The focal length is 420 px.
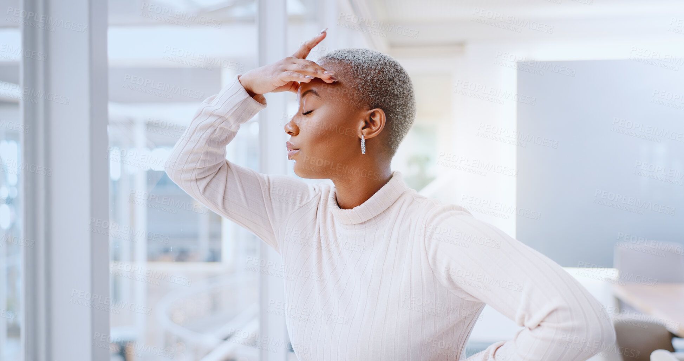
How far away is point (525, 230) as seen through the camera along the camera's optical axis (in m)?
3.49

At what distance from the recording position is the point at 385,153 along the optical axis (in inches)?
37.0

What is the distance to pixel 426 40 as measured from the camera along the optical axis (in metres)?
4.02

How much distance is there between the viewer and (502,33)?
147 inches

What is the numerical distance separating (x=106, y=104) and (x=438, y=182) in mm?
3230

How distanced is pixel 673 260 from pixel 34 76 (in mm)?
3536

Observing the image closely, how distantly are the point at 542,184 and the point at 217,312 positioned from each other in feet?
9.05

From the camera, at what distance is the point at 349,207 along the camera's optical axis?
0.95 metres

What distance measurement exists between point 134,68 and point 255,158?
0.95 metres

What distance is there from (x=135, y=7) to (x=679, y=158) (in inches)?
147

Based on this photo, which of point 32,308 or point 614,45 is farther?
point 614,45

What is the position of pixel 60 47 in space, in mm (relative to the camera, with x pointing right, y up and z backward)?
(-537, 253, -798)

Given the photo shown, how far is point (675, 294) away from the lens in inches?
96.1

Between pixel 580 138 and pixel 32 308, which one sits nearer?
pixel 32 308

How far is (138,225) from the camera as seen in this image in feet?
3.92

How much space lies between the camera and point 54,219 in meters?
0.81

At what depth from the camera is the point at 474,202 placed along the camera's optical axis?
12.2 feet

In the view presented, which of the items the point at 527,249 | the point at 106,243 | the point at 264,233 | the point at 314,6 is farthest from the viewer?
the point at 314,6

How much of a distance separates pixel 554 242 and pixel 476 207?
0.68 meters

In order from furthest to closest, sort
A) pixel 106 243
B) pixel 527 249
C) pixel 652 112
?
pixel 652 112 → pixel 106 243 → pixel 527 249

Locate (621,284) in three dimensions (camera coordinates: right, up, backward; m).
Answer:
(1.91, -0.71, -2.85)

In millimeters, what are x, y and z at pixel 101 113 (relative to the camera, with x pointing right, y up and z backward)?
(-480, 135, -834)

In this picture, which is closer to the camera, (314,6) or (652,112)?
(314,6)
